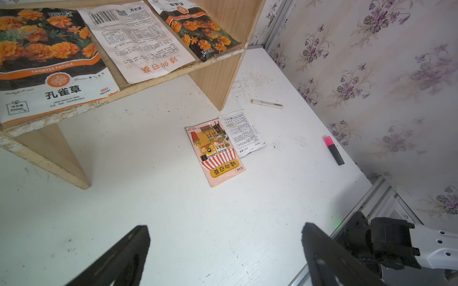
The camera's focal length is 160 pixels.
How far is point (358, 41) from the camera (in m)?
0.559
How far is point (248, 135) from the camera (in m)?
0.513
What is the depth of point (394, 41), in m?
0.494
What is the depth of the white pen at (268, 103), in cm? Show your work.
True size: about 13.2 cm
Opposite edges: (250, 100), (283, 106)
Size in pixels = sqrt((283 - 250)^2 + (106 - 100)^2) = 34 px
Depth = focal length * true size / size in pixels = 160 * 13.2 / 34 = 62.1 cm
